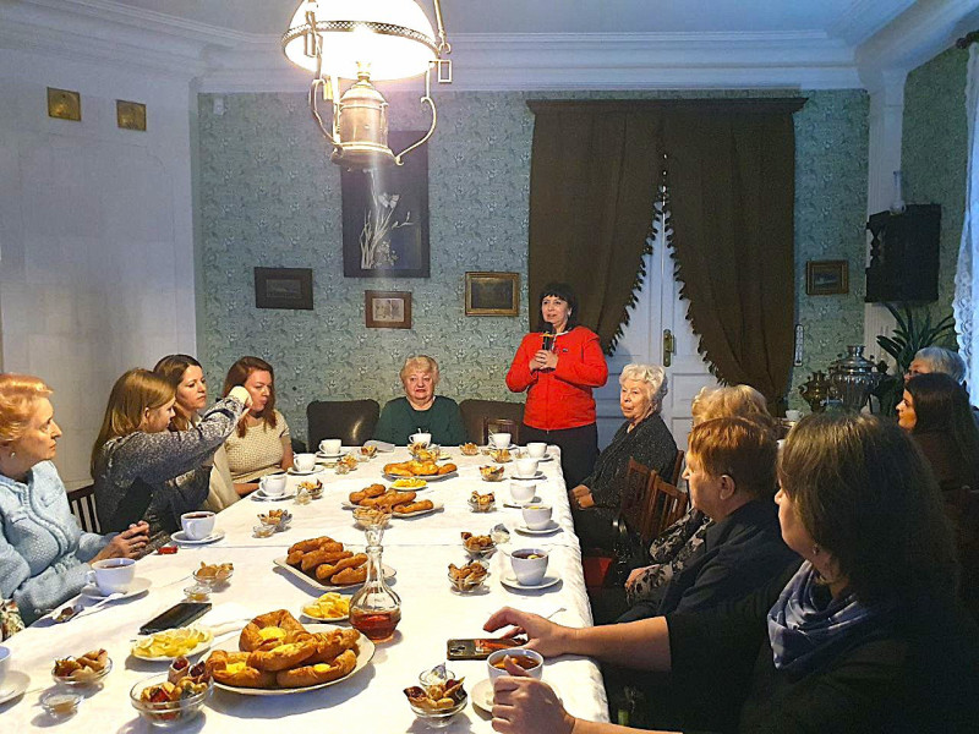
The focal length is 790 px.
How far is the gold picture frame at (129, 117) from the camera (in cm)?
473.8
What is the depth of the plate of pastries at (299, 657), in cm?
128.8
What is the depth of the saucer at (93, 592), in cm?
176.0
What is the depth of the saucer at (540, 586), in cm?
179.9
